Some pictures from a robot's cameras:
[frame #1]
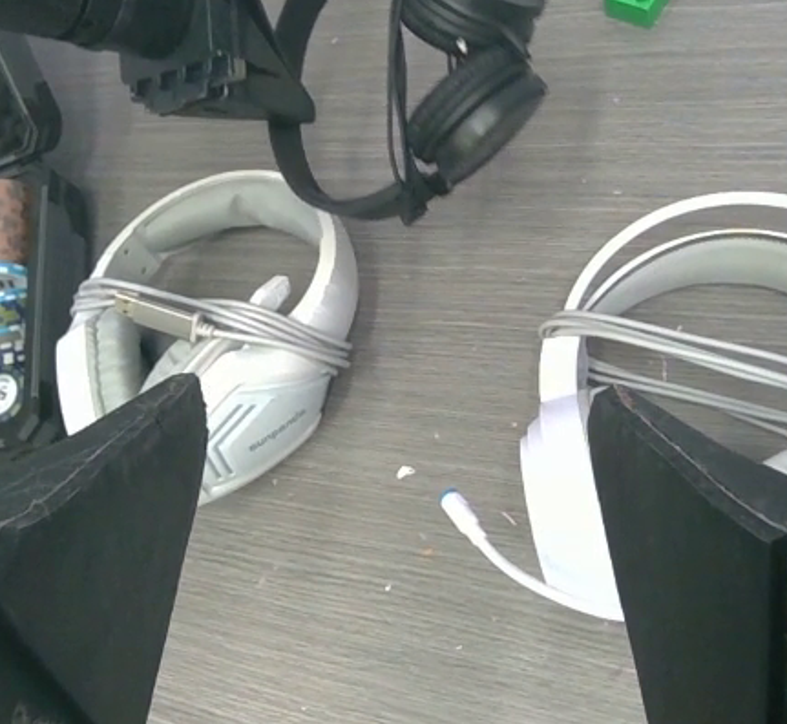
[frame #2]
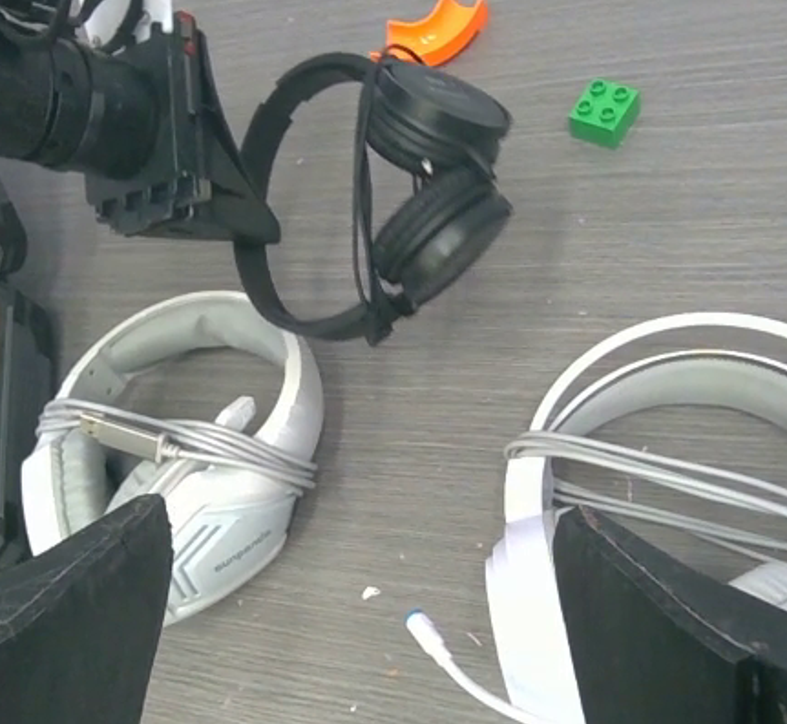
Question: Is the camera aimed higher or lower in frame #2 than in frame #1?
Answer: higher

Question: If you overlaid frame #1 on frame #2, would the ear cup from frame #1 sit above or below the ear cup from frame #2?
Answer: above

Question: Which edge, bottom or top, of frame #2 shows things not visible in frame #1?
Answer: top

